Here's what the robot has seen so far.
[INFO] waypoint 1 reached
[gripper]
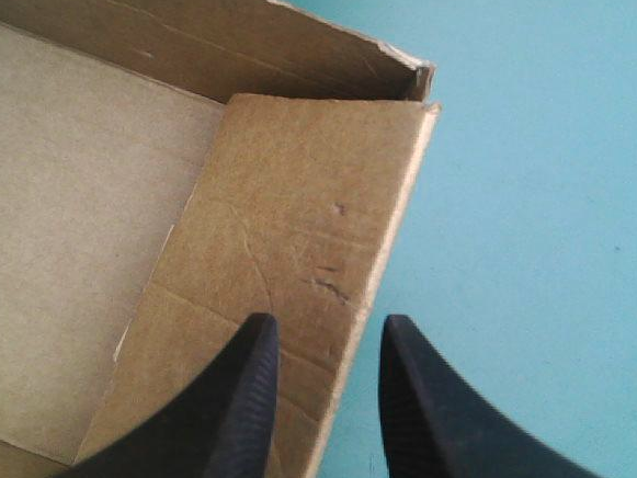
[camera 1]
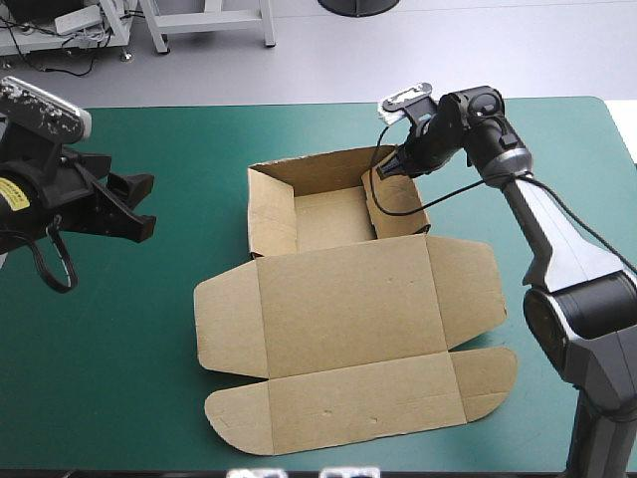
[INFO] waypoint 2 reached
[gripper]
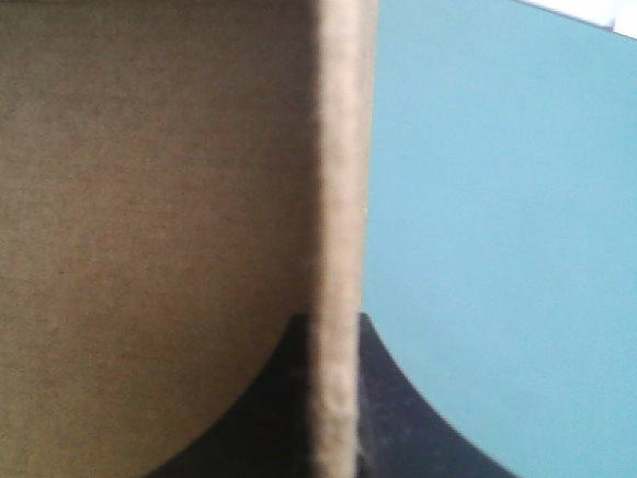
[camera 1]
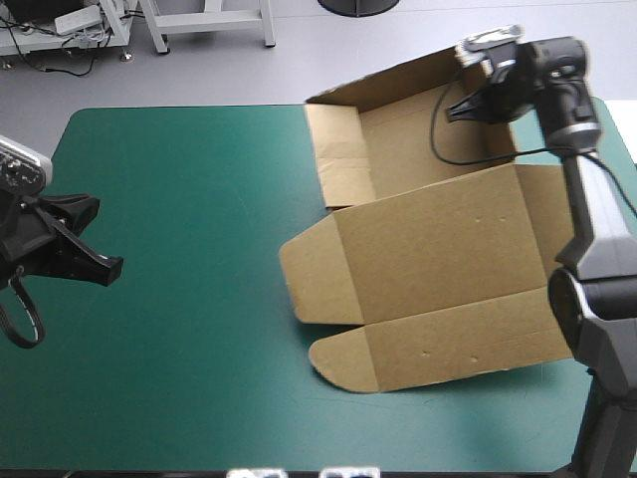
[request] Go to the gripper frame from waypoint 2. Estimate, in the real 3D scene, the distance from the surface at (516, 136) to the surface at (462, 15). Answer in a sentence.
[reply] The segment joining the surface at (516, 136) and the surface at (462, 15) has a length of 0.094 m.
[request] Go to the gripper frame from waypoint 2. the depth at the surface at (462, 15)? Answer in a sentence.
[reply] As far as I can tell, the surface at (462, 15) is 0.377 m from the camera.
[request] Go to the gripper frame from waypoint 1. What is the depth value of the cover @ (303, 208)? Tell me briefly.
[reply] Measured from the camera, the cover @ (303, 208) is 0.156 m away.
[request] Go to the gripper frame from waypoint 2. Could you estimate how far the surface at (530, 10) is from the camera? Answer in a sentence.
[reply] The camera sees the surface at (530, 10) at a depth of 0.385 m.
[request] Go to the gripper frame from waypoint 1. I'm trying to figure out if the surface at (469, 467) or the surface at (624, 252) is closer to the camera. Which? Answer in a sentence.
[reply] Looking at the surface at (469, 467) and the surface at (624, 252), what sits nearer the lens is the surface at (469, 467).
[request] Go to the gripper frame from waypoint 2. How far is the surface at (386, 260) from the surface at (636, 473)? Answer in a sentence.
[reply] Measured in 3D, the distance from the surface at (386, 260) to the surface at (636, 473) is 0.206 m.
